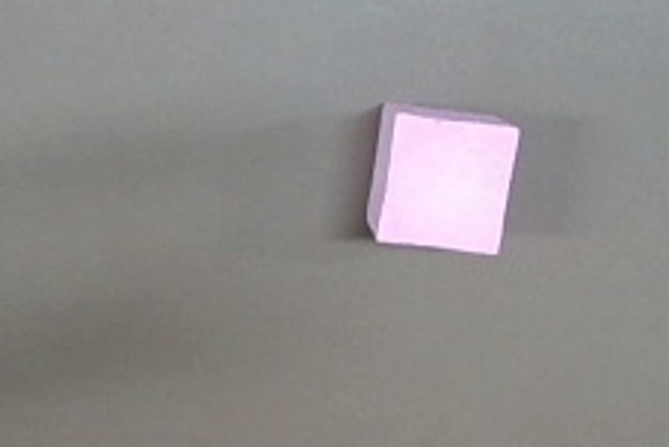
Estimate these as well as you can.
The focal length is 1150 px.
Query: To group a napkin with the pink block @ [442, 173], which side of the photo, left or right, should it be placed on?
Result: Right
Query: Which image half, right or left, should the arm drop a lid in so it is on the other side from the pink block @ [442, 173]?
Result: Left
